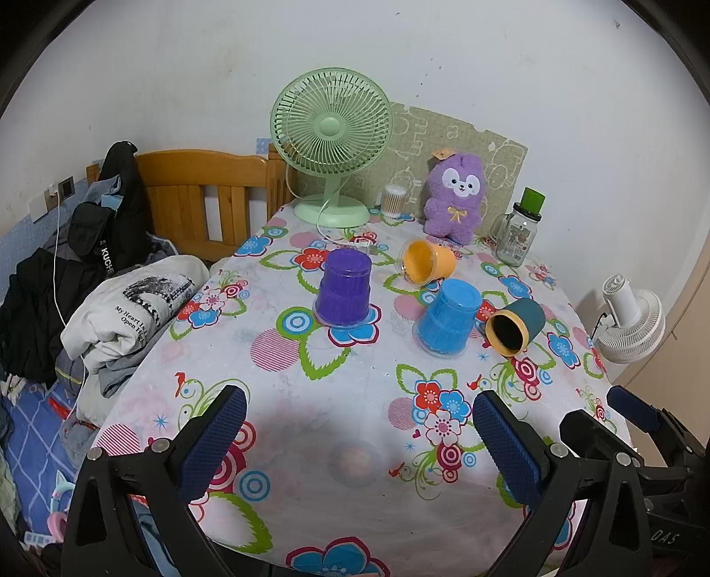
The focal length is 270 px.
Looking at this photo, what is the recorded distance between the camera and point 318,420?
24.4cm

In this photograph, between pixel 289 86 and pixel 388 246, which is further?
pixel 388 246

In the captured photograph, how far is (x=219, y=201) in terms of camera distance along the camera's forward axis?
684 mm

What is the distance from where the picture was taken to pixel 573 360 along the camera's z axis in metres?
0.359

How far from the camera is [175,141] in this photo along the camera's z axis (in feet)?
1.911

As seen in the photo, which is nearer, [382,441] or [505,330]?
[382,441]

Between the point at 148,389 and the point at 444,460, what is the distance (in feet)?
1.032

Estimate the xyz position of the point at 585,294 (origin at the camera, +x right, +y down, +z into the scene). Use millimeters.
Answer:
(814, -56, 724)

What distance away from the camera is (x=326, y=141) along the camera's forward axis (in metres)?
0.404

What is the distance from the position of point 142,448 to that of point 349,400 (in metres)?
0.222

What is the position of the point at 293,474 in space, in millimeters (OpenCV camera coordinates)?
(-55, 142, 199)

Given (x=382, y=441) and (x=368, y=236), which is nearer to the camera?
(x=382, y=441)

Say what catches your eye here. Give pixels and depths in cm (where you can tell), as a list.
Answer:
- green lid [532, 201]: 47.7 cm
- white fan [630, 320]
- orange cup [428, 262]: 43.1 cm
- cotton-swab jar [394, 201]: 62.5 cm
- purple cup [344, 286]: 30.8 cm
- blue cup [448, 318]: 29.6 cm

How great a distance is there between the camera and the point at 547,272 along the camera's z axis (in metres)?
0.607

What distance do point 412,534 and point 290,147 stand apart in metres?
0.571

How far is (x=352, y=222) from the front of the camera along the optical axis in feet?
1.880

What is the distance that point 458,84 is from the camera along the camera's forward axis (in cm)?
44.7

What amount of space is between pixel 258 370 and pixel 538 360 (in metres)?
0.391
